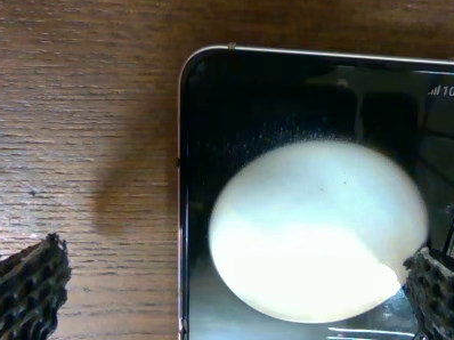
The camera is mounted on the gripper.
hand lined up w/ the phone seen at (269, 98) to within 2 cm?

no

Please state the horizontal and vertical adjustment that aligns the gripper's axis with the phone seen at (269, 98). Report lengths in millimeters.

6 mm to the right, 42 mm up

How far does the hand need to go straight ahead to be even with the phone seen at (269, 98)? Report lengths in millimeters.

10 mm

